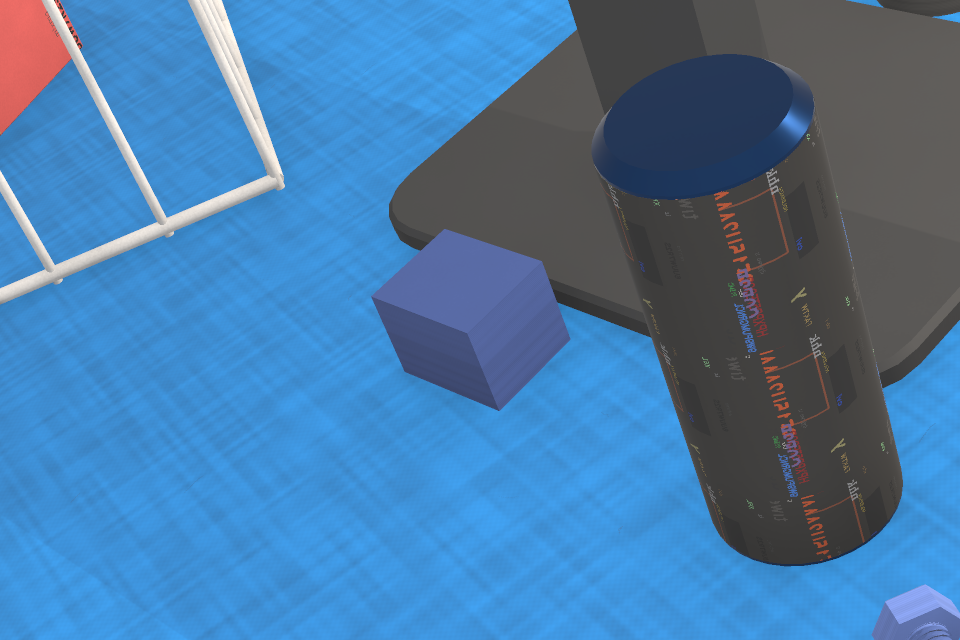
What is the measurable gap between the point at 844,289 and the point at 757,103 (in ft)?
0.175

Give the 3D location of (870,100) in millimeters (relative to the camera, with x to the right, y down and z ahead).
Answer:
(131, -74, 631)

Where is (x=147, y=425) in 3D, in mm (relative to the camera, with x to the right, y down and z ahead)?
(-112, 36, 635)

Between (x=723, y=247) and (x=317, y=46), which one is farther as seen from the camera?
(x=317, y=46)

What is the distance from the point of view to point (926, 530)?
49.7 centimetres

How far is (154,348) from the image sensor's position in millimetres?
667

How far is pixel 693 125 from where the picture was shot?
432mm

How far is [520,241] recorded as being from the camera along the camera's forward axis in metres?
0.632

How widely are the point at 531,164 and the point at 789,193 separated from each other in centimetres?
24.6

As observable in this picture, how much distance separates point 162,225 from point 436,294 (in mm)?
172

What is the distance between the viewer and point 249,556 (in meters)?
0.570

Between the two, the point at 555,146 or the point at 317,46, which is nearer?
the point at 555,146

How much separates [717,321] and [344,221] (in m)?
0.272

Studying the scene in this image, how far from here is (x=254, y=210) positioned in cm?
71.5

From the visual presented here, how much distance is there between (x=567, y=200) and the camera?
641 mm

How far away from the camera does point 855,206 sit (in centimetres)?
59.2

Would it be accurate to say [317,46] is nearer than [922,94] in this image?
No
